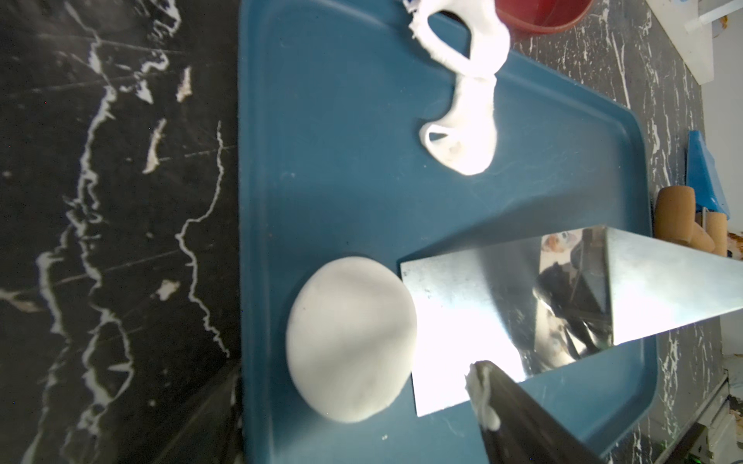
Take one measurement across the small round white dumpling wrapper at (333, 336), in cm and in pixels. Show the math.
Real size ≈ 5.8 cm
Edges: (286, 329), (414, 349)
Size in the image = sqrt((414 - 286)^2 + (349 - 329)^2) = 130 px
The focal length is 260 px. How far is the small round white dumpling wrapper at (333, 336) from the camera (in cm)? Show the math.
Depth = focal length * real size / size in the image = 260 * 5.8 / 130 = 11.6 cm
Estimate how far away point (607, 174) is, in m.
0.247
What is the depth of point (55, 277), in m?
0.077
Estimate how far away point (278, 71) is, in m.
0.107
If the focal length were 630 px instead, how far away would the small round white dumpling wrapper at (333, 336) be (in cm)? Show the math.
Depth = focal length * real size / size in the image = 630 * 5.8 / 130 = 28.1 cm
